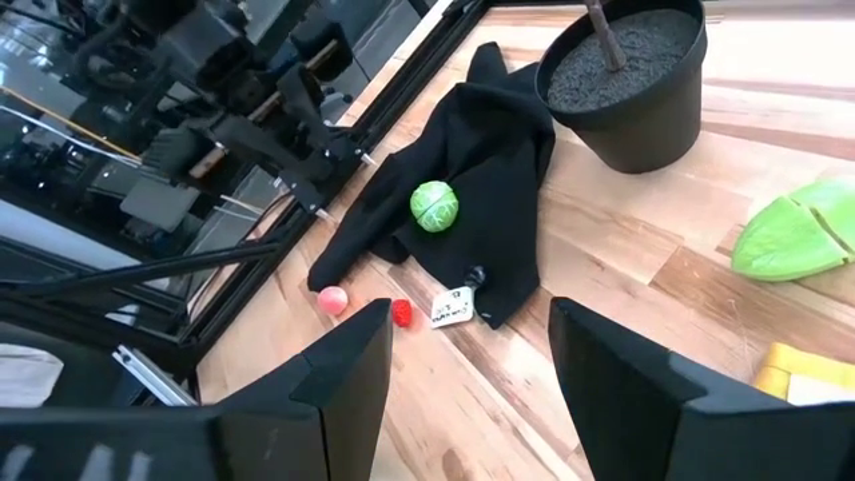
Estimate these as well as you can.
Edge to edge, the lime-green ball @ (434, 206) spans 46 mm.
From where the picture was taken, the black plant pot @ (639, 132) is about 311 mm away.
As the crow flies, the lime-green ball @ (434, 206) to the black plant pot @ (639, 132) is 206 mm.
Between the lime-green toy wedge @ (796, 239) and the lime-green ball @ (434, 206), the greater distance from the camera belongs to the lime-green ball.
